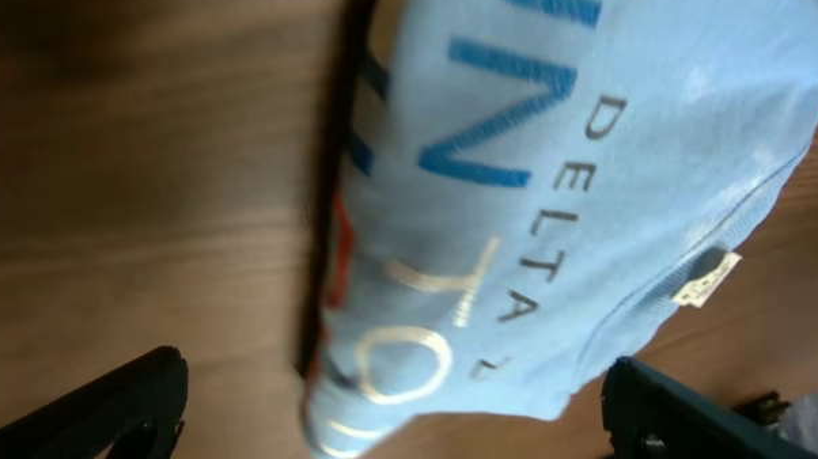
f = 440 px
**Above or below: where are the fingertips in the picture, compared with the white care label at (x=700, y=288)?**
Below.

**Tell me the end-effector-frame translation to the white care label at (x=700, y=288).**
Right 0.118 m, down 0.028 m, forward 0.069 m.

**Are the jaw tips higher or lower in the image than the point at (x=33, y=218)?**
Lower.

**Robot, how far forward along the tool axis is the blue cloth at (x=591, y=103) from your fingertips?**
Approximately 0.041 m.

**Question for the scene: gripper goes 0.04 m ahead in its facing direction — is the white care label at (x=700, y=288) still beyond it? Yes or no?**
Yes

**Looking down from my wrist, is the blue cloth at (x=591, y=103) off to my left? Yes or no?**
No

